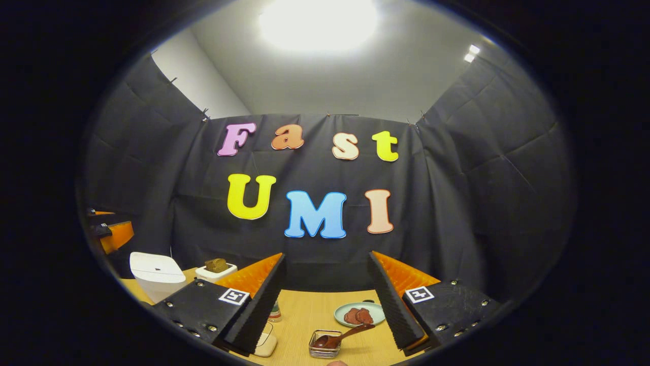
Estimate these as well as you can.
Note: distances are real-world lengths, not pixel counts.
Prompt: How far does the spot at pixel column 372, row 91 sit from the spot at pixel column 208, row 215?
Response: 277 centimeters

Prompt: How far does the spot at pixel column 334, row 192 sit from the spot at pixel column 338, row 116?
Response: 76 centimeters

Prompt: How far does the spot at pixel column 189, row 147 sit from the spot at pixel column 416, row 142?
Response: 191 centimeters

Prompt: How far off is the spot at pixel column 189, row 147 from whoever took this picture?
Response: 98 centimeters

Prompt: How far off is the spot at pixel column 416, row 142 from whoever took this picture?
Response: 116 centimeters

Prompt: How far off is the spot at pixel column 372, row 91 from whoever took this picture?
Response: 213 centimeters

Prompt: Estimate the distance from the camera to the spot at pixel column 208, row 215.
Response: 86 centimeters

